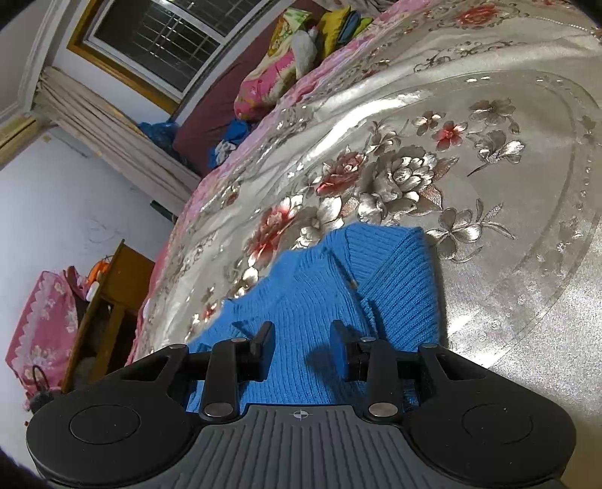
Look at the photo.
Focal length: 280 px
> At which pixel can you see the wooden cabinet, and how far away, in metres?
(109, 301), 1.209 metres
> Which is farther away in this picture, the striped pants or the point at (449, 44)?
I can't tell, because I don't see any striped pants.
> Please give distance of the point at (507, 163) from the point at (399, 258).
Straight line: 0.114 metres.
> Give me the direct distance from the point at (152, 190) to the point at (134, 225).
Around 0.337 metres, point to point.
